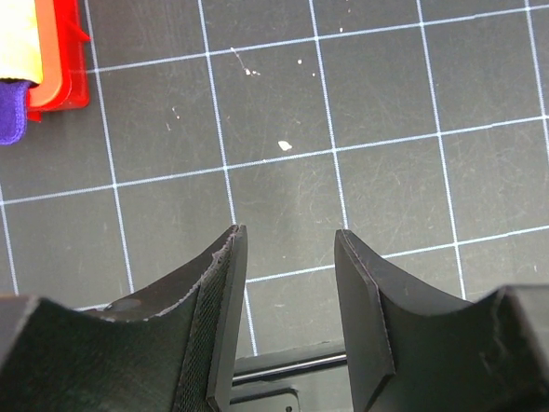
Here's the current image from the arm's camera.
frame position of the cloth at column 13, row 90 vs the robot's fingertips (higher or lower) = higher
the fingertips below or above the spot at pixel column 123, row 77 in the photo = below
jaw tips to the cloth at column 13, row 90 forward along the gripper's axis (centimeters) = 14
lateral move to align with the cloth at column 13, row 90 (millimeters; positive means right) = -195
